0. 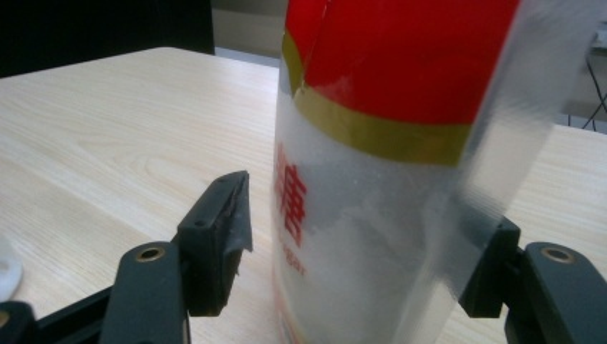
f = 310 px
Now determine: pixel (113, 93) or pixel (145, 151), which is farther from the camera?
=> Of the pair pixel (113, 93) and pixel (145, 151), the one farther out is pixel (113, 93).
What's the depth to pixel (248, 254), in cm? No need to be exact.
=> The range from the camera to pixel (248, 254) is 20 cm.
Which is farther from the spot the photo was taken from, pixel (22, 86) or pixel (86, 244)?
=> Between pixel (22, 86) and pixel (86, 244), the more distant from the lens is pixel (22, 86).
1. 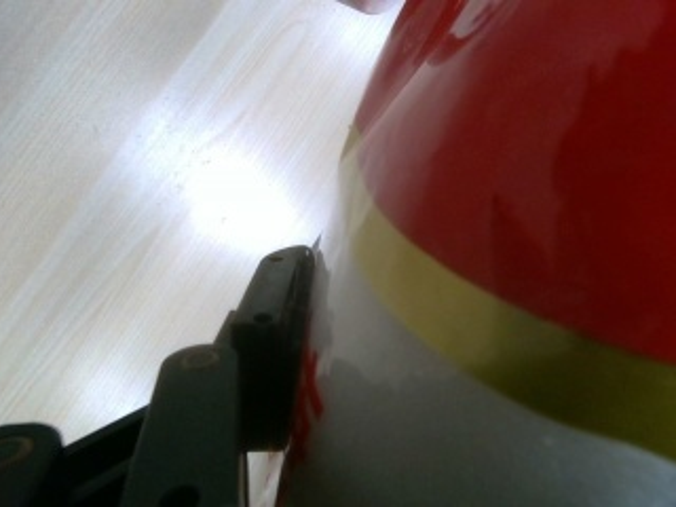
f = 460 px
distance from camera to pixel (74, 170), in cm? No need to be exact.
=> From the viewpoint of this photo, pixel (74, 170) is 20 cm away.
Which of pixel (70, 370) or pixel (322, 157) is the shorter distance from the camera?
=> Of pixel (70, 370) and pixel (322, 157), the lower depth value goes to pixel (70, 370).
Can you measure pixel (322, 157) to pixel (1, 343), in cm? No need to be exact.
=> The actual distance between pixel (322, 157) and pixel (1, 343) is close to 34 cm.
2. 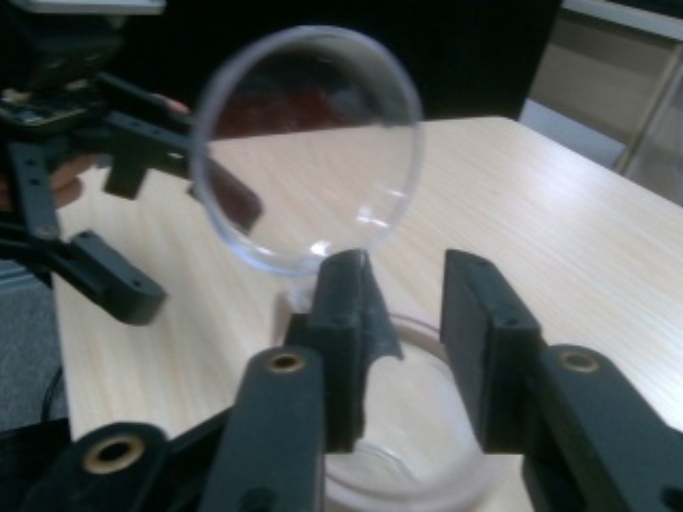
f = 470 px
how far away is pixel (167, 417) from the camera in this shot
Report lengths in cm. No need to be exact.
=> The camera's distance to pixel (167, 417) comes out to 23 cm.
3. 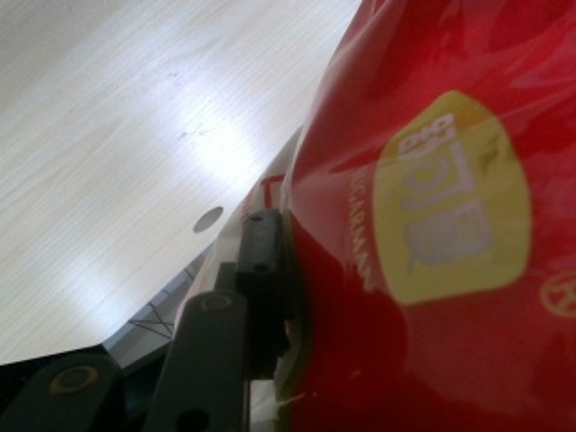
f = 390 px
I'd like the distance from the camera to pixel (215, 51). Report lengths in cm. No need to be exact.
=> From the lens, pixel (215, 51) is about 29 cm away.
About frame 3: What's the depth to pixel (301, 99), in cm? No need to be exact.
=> The image puts pixel (301, 99) at a depth of 47 cm.
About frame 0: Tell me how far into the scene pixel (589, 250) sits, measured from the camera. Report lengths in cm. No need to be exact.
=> Relative to the camera, pixel (589, 250) sits at a depth of 21 cm.
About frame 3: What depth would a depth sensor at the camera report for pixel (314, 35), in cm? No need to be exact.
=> Pixel (314, 35) lies at roughly 37 cm from the camera.
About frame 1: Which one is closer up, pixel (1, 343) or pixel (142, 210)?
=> When pixel (1, 343) and pixel (142, 210) are compared by distance to the camera, the closer is pixel (1, 343).
